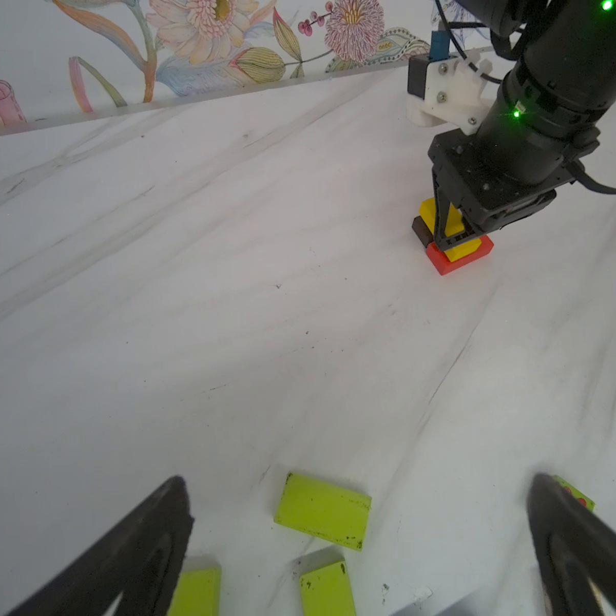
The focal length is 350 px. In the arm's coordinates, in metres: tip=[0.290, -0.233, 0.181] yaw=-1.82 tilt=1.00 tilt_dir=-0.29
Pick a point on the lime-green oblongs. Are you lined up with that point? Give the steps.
Lime-green oblongs: pixel (323, 512)
Going straight down, the gripper lands at: (340, 510)
Error right in the picture: about -0.012 m
Error up in the picture: about -0.001 m
Picture right, in the arm's axes = (cos(yaw), sin(yaw)) = (cos(-1.82), sin(-1.82)) = (-0.247, -0.969)
Picture up, in the arm's axes = (-sin(yaw), cos(yaw)) = (0.969, -0.247)
Move = error right * picture right + error up * picture up = -0.012 * (-0.247, -0.969) + (-0.001) * (0.969, -0.247) = (0.002, 0.012) m
Goal = tip + move = (0.290, -0.233) + (0.002, 0.012) = (0.292, -0.221) m
Distance to move = sqrt(0.002^2 + 0.012^2) = 0.012 m
Lined up (within 0.02 m)? 0.012 < 0.02, so yes
